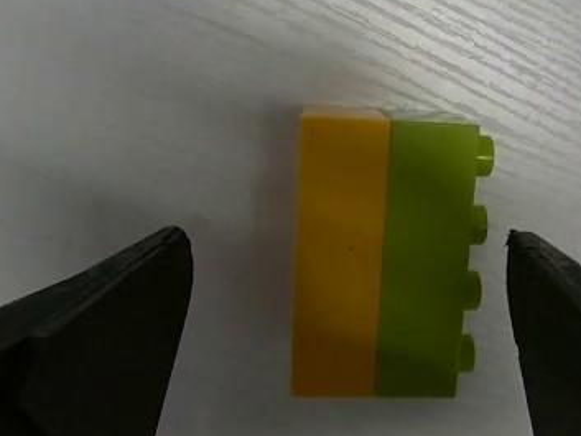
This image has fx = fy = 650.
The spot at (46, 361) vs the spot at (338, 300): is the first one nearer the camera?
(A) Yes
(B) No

(A) Yes

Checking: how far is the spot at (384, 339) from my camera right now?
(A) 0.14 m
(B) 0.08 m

(A) 0.14 m

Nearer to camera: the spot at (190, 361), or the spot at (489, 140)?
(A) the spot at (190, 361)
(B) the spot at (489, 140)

(B) the spot at (489, 140)

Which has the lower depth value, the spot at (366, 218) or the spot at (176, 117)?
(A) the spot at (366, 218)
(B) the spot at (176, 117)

(A) the spot at (366, 218)

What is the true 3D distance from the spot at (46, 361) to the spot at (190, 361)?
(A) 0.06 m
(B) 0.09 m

(B) 0.09 m

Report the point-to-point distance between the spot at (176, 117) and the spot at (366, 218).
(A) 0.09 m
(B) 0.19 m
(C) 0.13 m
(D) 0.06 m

(D) 0.06 m

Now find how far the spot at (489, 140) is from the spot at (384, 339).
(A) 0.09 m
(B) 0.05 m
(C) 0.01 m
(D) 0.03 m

(B) 0.05 m

